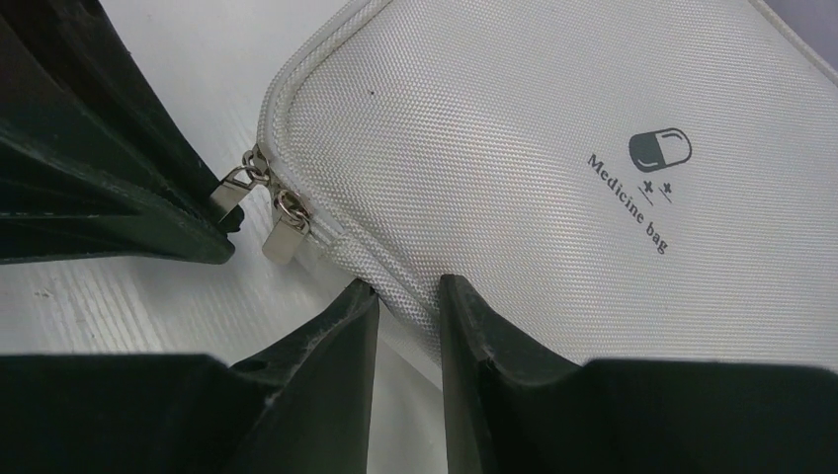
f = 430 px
Measured sideways from the fingers, the position of the small pill logo at <658, 148> is 101 mm to the right.
The approach depth from the fingertips to the small pill logo at <658, 148> is about 58 mm.
From the end effector fingertips to the bag at <565, 150> it is 77 mm.
